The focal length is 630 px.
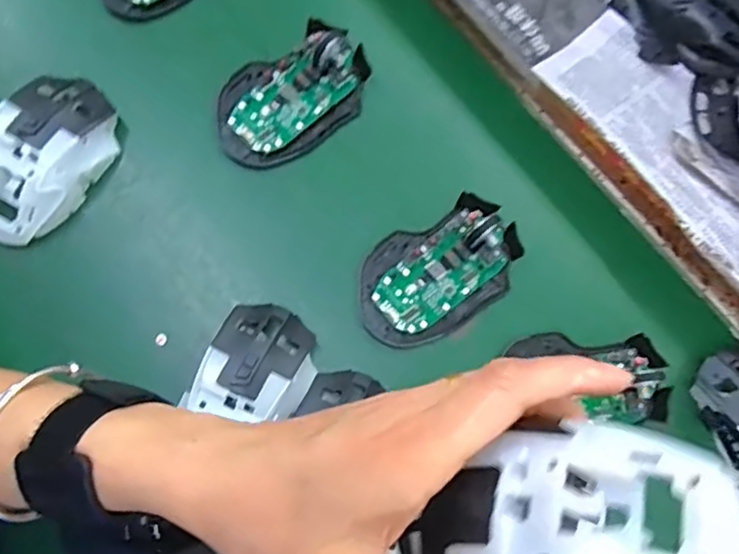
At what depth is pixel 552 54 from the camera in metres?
0.484

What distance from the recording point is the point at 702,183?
46.4 cm

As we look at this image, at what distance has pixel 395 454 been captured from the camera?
7.36 inches

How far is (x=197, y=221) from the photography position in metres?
0.427

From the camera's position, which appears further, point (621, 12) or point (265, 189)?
point (621, 12)

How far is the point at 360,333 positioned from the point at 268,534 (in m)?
0.227

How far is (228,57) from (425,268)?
0.672 feet

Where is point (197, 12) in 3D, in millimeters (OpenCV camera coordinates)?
(-125, -186, 473)

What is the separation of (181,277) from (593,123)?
303 mm

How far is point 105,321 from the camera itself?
40.7 cm

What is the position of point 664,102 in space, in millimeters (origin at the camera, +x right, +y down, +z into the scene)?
(212, -123, 482)

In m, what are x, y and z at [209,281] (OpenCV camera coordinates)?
(-0.106, 0.005, 0.413)

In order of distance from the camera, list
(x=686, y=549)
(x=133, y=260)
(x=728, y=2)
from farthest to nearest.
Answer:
(x=728, y=2) → (x=133, y=260) → (x=686, y=549)

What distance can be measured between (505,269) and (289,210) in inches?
5.95

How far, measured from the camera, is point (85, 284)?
0.416 meters

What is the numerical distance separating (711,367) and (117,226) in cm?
40.0

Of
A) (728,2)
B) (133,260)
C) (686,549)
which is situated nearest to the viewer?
(686,549)

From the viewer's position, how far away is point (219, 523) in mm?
200

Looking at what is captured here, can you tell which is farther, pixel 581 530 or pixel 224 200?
pixel 224 200

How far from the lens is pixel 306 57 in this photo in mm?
456

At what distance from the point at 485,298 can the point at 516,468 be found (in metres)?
0.238

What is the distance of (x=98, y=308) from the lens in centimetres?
41.0

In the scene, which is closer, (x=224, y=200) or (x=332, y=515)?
(x=332, y=515)
